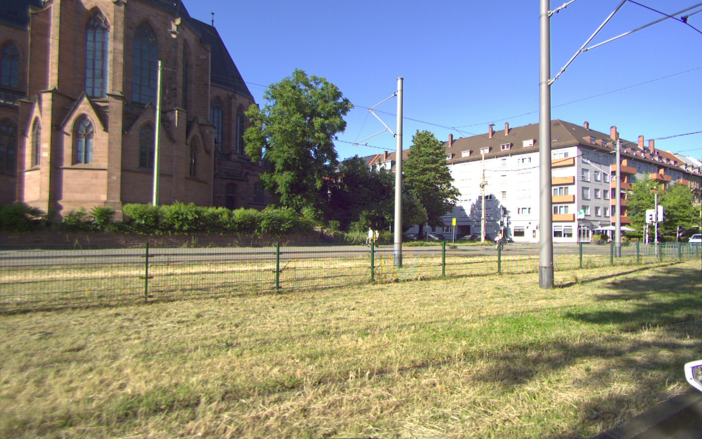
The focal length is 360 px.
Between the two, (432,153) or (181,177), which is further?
(432,153)

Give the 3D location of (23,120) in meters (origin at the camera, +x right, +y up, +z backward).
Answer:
(-28.13, 8.29, -30.63)

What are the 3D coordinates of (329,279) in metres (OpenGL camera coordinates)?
(-0.68, -1.57, -10.28)

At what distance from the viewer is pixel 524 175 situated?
63.0 metres

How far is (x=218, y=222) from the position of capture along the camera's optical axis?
2818 cm

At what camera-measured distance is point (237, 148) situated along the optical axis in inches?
2105

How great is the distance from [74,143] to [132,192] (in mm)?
5595

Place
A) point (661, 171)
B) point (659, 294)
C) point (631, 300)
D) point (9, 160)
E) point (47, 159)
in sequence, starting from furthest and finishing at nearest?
point (661, 171) → point (9, 160) → point (47, 159) → point (659, 294) → point (631, 300)

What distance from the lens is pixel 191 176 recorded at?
3450 centimetres

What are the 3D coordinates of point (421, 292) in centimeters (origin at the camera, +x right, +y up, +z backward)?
(151, -151, -797)

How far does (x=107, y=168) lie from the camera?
94.1 ft

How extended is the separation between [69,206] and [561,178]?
62.7 m

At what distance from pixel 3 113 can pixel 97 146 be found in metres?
12.2

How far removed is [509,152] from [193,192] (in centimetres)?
5336

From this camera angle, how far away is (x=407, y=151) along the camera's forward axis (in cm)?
5552

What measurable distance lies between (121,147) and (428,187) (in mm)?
37569

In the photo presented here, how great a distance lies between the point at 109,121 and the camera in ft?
94.5

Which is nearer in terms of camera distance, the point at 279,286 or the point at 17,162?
the point at 279,286

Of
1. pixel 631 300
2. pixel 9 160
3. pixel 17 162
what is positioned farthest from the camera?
pixel 9 160

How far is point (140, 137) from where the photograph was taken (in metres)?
30.7

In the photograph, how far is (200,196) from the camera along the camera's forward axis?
36091 mm

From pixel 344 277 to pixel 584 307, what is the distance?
19.5ft
